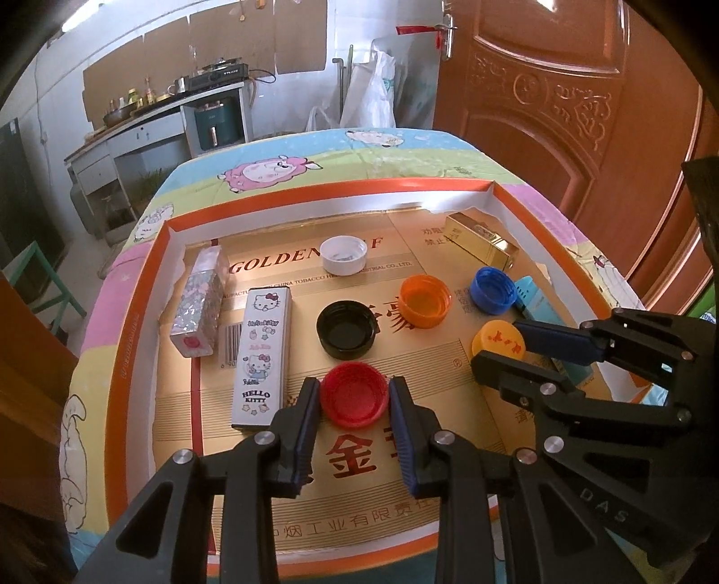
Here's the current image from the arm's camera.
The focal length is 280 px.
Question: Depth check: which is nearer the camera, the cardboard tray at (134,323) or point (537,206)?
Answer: cardboard tray at (134,323)

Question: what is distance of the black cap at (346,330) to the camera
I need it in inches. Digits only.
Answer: 5.5

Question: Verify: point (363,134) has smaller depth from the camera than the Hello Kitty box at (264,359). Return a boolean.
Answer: False

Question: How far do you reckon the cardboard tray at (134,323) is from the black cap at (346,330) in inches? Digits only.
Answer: 5.0

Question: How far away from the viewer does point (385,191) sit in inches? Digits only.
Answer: 8.3

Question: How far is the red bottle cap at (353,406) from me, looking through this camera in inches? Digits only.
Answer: 4.8

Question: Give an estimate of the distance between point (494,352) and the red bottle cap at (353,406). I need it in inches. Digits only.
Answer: 2.8

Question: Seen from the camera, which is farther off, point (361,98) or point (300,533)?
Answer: point (361,98)

